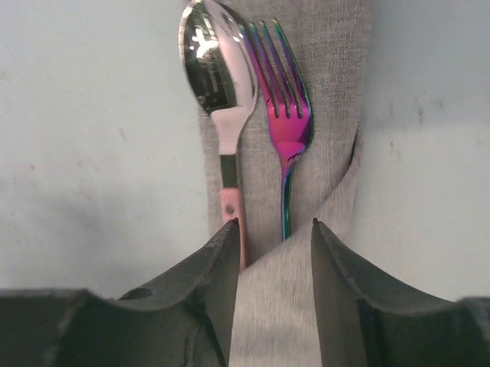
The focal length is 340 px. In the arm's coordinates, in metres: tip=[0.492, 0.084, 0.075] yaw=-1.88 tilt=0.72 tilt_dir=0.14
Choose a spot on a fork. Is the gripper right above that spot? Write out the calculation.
Fork: at (284, 89)
Spot straight below the gripper: (301, 202)
Offset right in the picture ≈ -0.007 m
Offset up in the picture ≈ 0.059 m
Picture right, in the arm's axes = (cos(yaw), sin(yaw)) = (cos(-1.88), sin(-1.88)) = (-0.304, -0.953)
Picture up, in the arm's axes = (-sin(yaw), cos(yaw)) = (0.953, -0.304)
Move = offset right × picture right + offset up × picture up = -0.007 × (-0.304, -0.953) + 0.059 × (0.953, -0.304) = (0.058, -0.011) m
New position = tip + move = (0.492, 0.084) + (0.058, -0.011) = (0.550, 0.073) m
Length of the move = √(0.058² + (-0.011)²) = 0.059 m
Lined up (within 0.02 m)? 0.059 ≥ 0.02, so no
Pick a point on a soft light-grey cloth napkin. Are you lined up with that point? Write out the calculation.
Soft light-grey cloth napkin: at (274, 351)
Spot straight below the gripper: (301, 202)
Offset right in the picture ≈ -0.013 m
Offset up in the picture ≈ -0.095 m
Picture right, in the arm's axes = (cos(yaw), sin(yaw)) = (cos(-1.88), sin(-1.88)) = (-0.304, -0.953)
Picture up, in the arm's axes = (-sin(yaw), cos(yaw)) = (0.953, -0.304)
Move = offset right × picture right + offset up × picture up = -0.013 × (-0.304, -0.953) + (-0.095) × (0.953, -0.304) = (-0.087, 0.041) m
New position = tip + move = (0.492, 0.084) + (-0.087, 0.041) = (0.405, 0.125) m
Length of the move = √((-0.087)² + 0.041²) = 0.096 m
Lined up (within 0.02 m)? 0.096 ≥ 0.02, so no
